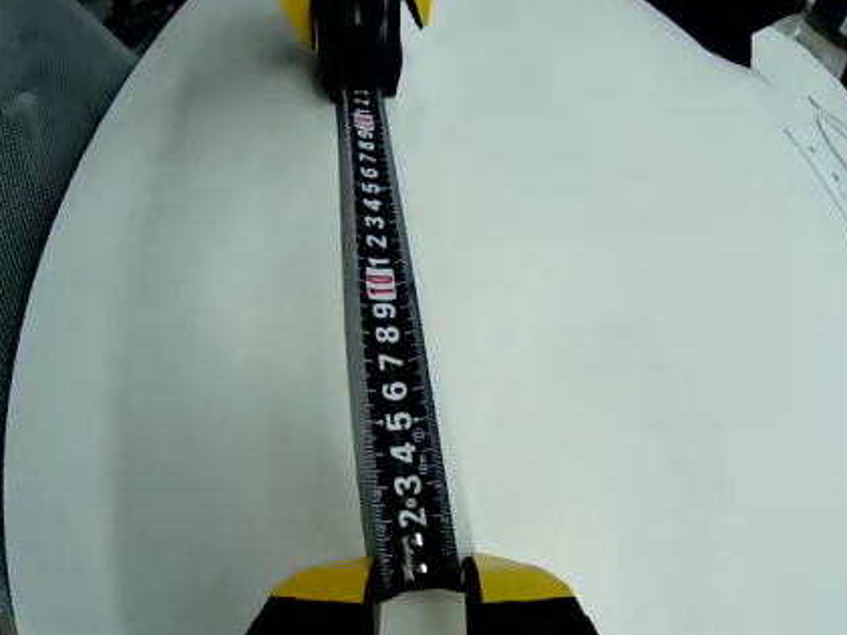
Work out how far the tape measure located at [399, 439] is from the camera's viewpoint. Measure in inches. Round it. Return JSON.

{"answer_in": 5}

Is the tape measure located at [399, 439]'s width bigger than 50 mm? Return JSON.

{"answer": false}

